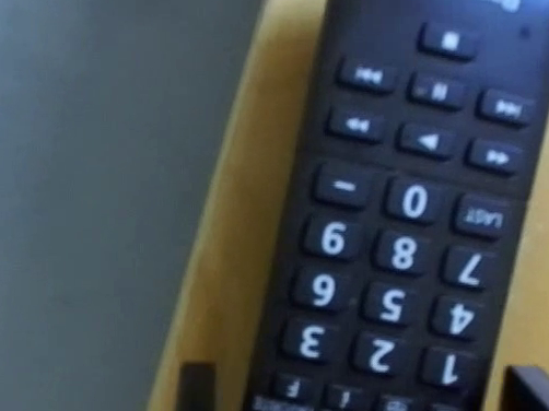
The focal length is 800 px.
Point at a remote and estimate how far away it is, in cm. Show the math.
Location: (451, 1)
Edges: (282, 217), (513, 269)
Size in pixels = sqrt((513 - 282)**2 + (269 - 217)**2) = 237 px
True size ~ 4.9 cm
Distance from the camera = focal length * true size / size in pixels = 800 * 4.9 / 237 = 16.5 cm
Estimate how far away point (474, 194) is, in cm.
16.2
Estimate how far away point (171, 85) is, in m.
0.41
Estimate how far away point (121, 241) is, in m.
0.41
